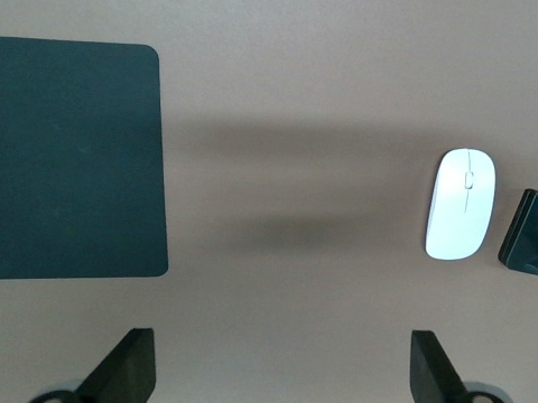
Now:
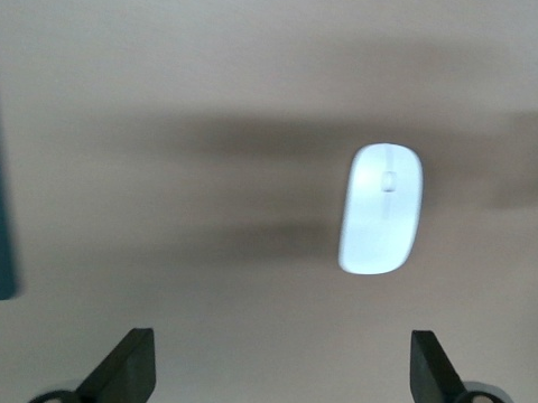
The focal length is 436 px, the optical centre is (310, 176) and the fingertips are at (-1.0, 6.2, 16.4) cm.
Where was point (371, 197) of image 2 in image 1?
[454, 192]
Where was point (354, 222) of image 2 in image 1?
[438, 213]
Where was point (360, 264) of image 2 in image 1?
[440, 250]
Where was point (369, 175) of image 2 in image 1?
[453, 174]
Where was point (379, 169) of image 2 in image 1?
[462, 169]
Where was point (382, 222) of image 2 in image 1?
[462, 214]
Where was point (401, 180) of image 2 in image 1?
[480, 180]
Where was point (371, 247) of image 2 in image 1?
[450, 236]
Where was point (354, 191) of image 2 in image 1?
[440, 187]
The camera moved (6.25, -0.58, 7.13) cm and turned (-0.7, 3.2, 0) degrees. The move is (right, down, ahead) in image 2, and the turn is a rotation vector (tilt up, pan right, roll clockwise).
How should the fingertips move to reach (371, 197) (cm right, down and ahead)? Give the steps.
Same point in image 1: (454, 192)
Lens distortion: small
Corrected for the turn = (454, 192) rotated by (0.7, -3.2, 0) degrees = (427, 186)
Parallax in x = 427 - 371 = 56 px
Pixels from centre = 427 - 310 = 117 px
Depth = (focal length * move right - pixels from centre * move ahead) / parallax = (436 * 6.25 - 117 * 7.13) / 56 = (2725 - 834.21) / 56 = 1890.79 / 56 = 33.8 cm
Right of the camera = (x - centre x) * depth / focal length = (371 - 310) * 33.8 / 436 = 4.7 cm
Down from the camera = (y - centre y) * depth / focal length = (197 - 176) * 33.8 / 436 = 1.6 cm
Offset = (right, down, depth) - fingertips = (4.7, 1.6, 33.8) - (-1.0, 6.2, 16.4) = (5.7, -4.6, 17.4) cm
Would the fingertips close on that exact spot? no
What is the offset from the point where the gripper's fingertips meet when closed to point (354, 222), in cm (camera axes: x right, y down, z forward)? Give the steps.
Same point in image 1: (438, 213)
Lens distortion: small
Corrected for the turn = (438, 213) rotated by (0.7, -3.2, 0) degrees = (412, 207)
Parallax in x = 412 - 354 = 58 px
Pixels from centre = 412 - 310 = 102 px
Depth = (focal length * move right - pixels from centre * move ahead) / parallax = (436 * 6.25 - 102 * 7.13) / 58 = (2725 - 727.26) / 58 = 1997.74 / 58 = 34.4 cm
Right of the camera = (x - centre x) * depth / focal length = (354 - 310) * 34.4 / 436 = 3.5 cm
Down from the camera = (y - centre y) * depth / focal length = (222 - 176) * 34.4 / 436 = 3.6 cm
Offset = (right, down, depth) - fingertips = (3.5, 3.6, 34.4) - (-1.0, 6.2, 16.4) = (4.5, -2.6, 18.0) cm
Would the fingertips close on that exact spot? no
